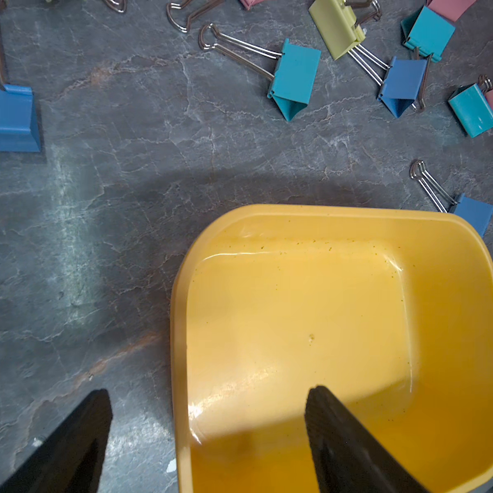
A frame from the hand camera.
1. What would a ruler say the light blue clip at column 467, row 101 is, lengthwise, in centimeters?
Looks like 5.5cm.
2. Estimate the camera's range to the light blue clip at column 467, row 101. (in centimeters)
Around 30.3cm.
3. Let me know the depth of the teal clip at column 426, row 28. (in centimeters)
It's 28.9cm away.
